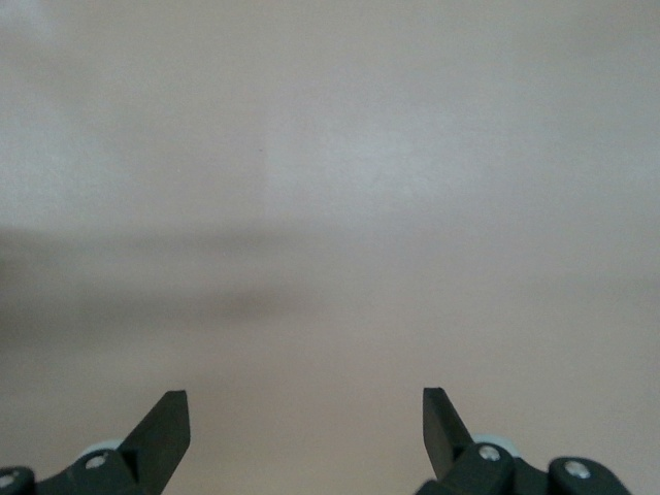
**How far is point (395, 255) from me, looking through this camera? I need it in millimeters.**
About 573 millimeters.

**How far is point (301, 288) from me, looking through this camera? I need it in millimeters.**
About 574 millimeters.

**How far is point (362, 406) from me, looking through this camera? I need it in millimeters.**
About 607 millimeters.

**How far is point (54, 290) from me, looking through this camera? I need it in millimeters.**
About 556 millimeters.

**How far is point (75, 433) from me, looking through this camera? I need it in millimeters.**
About 590 millimeters.

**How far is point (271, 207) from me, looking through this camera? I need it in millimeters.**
About 554 millimeters.

